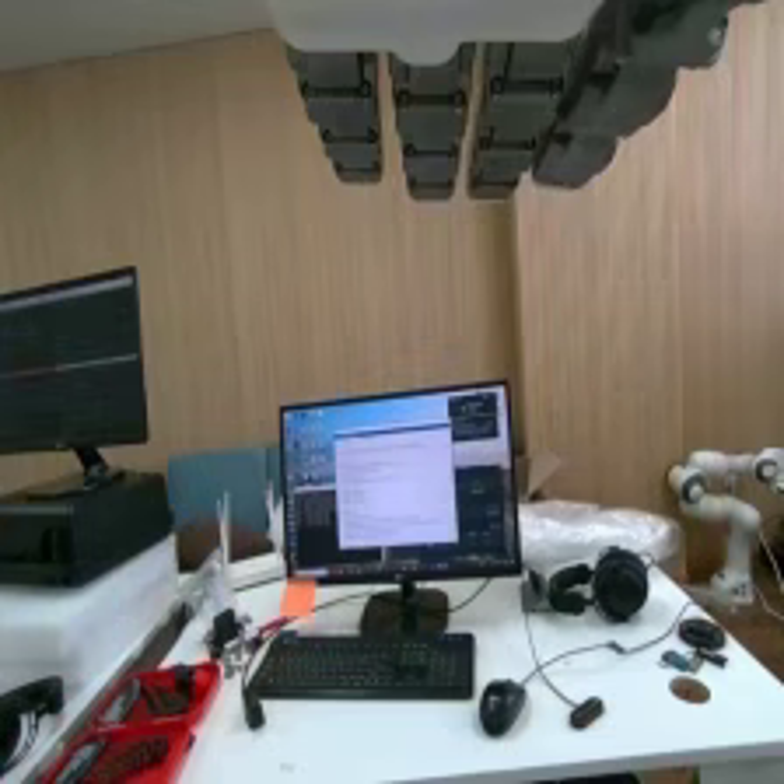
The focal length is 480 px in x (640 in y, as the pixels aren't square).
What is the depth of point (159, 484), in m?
1.28
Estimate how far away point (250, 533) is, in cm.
241.7
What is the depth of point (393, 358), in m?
2.75
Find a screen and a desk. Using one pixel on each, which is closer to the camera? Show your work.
Screen: pixel (397, 491), depth ≈ 108.8 cm
Desk: pixel (351, 726), depth ≈ 82.3 cm
Depths: 82.3 < 108.8
Closer to the camera: desk
